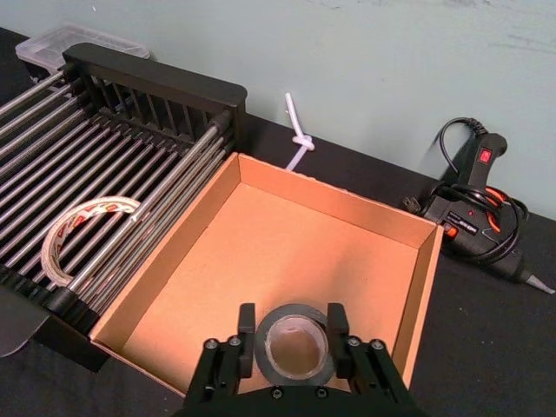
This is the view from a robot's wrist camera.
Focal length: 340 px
Given 10 centimeters, is the white tape at pixel x=88, y=209 nearer the camera than that? Return a boolean.

false

Given the silver tape at pixel x=295, y=352 and the brown box at pixel x=330, y=206, return the one closer to the camera.

silver tape

how far away is the black glue gun at pixel x=473, y=200 from the camera in this shot
(in cm)

28.4

How far does the camera sit from the spot at pixel x=183, y=372 (cm)?

24.8

